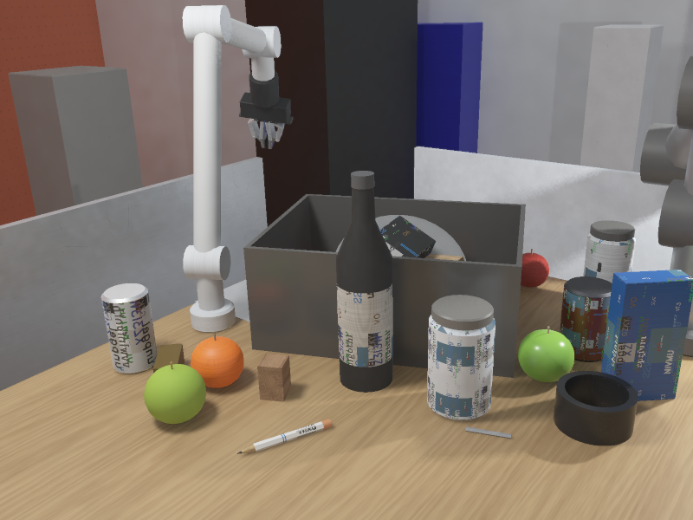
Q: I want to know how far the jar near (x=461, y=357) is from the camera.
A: 0.829 m
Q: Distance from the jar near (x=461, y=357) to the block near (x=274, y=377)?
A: 0.254 m
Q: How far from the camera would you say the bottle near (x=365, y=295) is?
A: 0.885 m
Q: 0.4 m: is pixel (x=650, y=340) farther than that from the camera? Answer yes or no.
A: yes
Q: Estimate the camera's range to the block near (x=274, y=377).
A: 0.909 m
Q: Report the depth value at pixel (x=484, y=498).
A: 0.733 m
